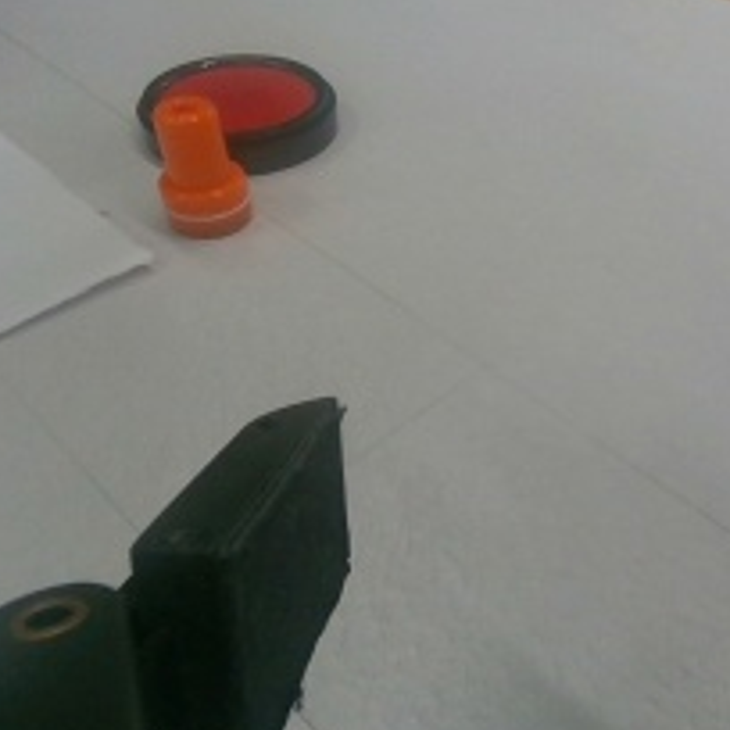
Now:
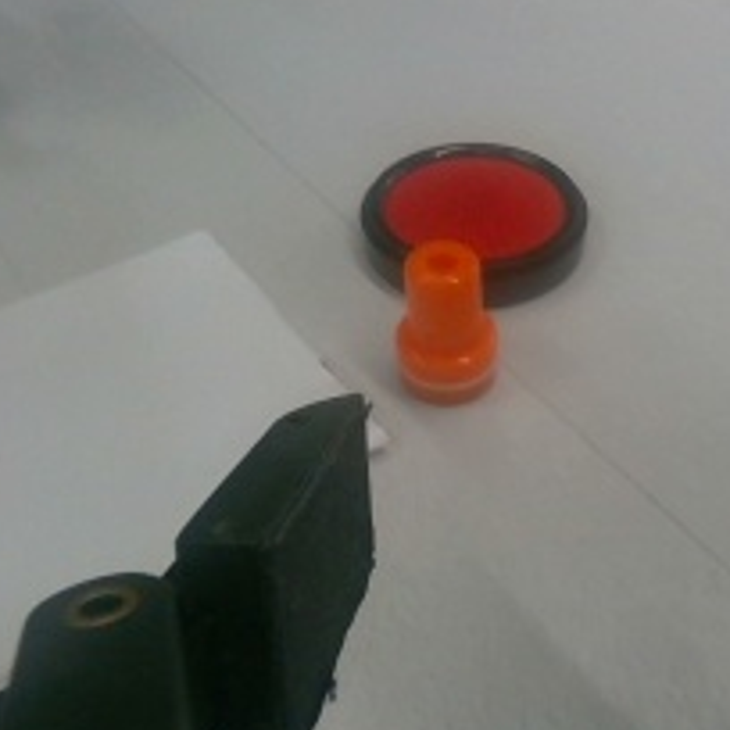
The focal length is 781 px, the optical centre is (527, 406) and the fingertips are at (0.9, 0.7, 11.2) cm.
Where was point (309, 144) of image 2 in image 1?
[94, 66]
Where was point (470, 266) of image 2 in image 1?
[209, 109]
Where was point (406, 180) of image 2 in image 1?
[176, 83]
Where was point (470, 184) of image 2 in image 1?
[232, 83]
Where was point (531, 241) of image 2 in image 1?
[284, 117]
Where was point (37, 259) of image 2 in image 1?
out of view
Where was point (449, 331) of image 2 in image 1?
[199, 168]
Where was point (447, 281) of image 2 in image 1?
[189, 121]
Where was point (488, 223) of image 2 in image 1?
[246, 107]
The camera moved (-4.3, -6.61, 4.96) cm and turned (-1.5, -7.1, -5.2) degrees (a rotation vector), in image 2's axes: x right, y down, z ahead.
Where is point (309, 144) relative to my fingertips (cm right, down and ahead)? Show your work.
Match in image 1: (94, 66)
Lens distortion: small
Corrected for the turn = (94, 66) rotated by (1.5, 7.1, 5.2) degrees = (240, 29)
Parallax in y = 29 − 144 = -115 px
Pixels from centre = 29 − 406 = -377 px
Depth = (focal length × move down − pixels from centre × move ahead) ÷ parallax = (781 × (-6.61) − (-377) × 4.96) ÷ (-115) = (-5162.41 − (-1869.92)) ÷ (-115) = -3292.49 ÷ (-115) = 28.6 cm
Right of the camera = (x − centre x) × depth ÷ focal length = (309 − 527) × 28.6 ÷ 781 = -8.0 cm
Down from the camera = (y − centre y) × depth ÷ focal length = (144 − 406) × 28.6 ÷ 781 = -9.6 cm
Offset = (right, down, depth) − fingertips = (-8.0, -9.6, 28.6) − (0.9, 0.7, 11.2) = (-8.9, -10.3, 17.4) cm
Between the fingers? no
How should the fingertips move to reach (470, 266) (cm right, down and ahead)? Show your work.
Match in image 1: (209, 109)
Lens distortion: small
Corrected for the turn = (209, 109) rotated by (1.5, 7.1, 5.2) degrees = (342, 75)
Parallax in y = 75 − 266 = -191 px
Pixels from centre = 75 − 406 = -331 px
Depth = (focal length × move down − pixels from centre × move ahead) ÷ parallax = (781 × (-6.61) − (-331) × 4.96) ÷ (-191) = (-5162.41 − (-1641.76)) ÷ (-191) = -3520.65 ÷ (-191) = 18.4 cm
Right of the camera = (x − centre x) × depth ÷ focal length = (470 − 527) × 18.4 ÷ 781 = -1.3 cm
Down from the camera = (y − centre y) × depth ÷ focal length = (266 − 406) × 18.4 ÷ 781 = -3.3 cm
Offset = (right, down, depth) − fingertips = (-1.3, -3.3, 18.4) − (0.9, 0.7, 11.2) = (-2.2, -4.0, 7.2) cm
Between the fingers? no
